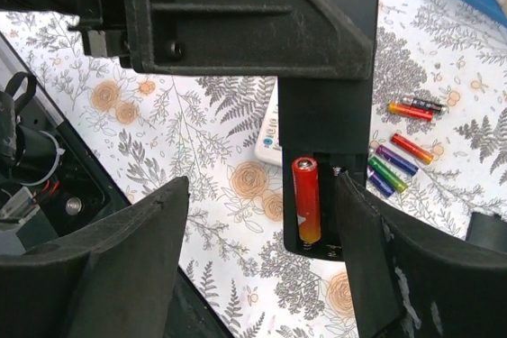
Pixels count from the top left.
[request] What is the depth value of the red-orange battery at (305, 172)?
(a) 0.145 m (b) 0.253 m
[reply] a
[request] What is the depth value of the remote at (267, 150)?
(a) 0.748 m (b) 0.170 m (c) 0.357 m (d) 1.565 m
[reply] c
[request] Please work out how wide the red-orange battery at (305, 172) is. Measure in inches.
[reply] 0.4 in
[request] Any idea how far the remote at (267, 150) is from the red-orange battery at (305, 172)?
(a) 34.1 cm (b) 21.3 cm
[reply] b
